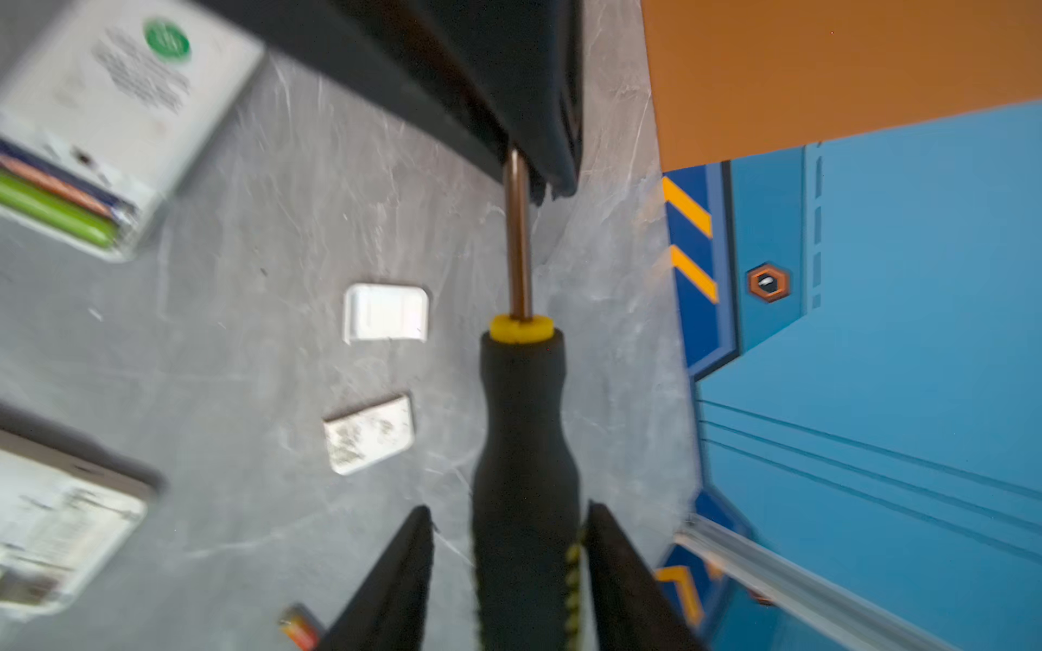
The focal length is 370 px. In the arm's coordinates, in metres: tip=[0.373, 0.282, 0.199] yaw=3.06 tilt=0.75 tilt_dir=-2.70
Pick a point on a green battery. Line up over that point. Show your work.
Green battery: pixel (74, 218)
Going straight down, the gripper lands at: (504, 524)
Offset right in the picture: about -0.097 m
Offset up in the picture: about 0.080 m
Picture right, in the arm's axes = (cos(yaw), sin(yaw)) = (cos(3.06), sin(3.06)) = (-0.997, 0.082)
Picture up, in the arm's axes = (-sin(yaw), cos(yaw)) = (-0.082, -0.997)
Move = offset right * picture right + offset up * picture up = -0.097 * (-0.997, 0.082) + 0.080 * (-0.082, -0.997) = (0.090, -0.088) m
New position = tip + move = (0.373, 0.282) + (0.090, -0.088) = (0.463, 0.194) m
Distance to move = sqrt(0.090^2 + (-0.088)^2) = 0.126 m
Lined up already (within 0.02 m)? 0.126 >= 0.02, so no
